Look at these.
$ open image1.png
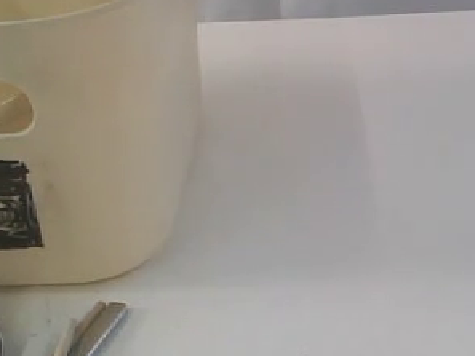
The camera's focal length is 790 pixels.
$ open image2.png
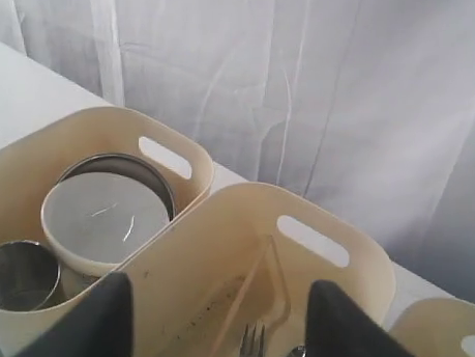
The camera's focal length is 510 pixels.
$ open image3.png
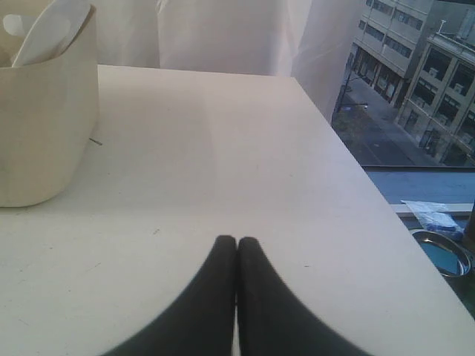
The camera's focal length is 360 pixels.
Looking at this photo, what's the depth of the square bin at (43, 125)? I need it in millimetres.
About 321 millimeters.
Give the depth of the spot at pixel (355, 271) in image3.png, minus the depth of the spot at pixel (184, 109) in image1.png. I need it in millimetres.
-129 millimeters.
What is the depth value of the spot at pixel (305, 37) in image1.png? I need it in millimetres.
About 654 millimeters.
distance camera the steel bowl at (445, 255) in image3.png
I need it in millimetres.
About 1078 millimeters.
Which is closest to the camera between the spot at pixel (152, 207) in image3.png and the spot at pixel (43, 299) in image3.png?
The spot at pixel (43, 299) in image3.png.
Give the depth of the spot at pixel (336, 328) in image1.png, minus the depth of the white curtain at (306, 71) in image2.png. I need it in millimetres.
-286 millimeters.
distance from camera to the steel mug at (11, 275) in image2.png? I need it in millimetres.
About 467 millimeters.
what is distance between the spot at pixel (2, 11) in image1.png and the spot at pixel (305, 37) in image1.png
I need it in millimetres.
About 233 millimeters.
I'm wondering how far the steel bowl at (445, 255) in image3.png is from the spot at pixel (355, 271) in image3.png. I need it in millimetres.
About 921 millimeters.
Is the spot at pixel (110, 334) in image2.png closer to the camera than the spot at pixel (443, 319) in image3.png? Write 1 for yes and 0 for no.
1
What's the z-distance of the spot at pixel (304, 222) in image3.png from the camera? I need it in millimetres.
About 373 millimeters.
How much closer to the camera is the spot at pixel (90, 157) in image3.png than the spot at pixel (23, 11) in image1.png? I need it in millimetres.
136 millimeters.
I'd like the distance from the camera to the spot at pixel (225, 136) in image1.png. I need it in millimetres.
About 520 millimeters.
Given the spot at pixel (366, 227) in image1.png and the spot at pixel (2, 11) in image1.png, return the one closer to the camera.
The spot at pixel (366, 227) in image1.png.
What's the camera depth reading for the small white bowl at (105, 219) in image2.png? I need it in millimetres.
About 475 millimeters.
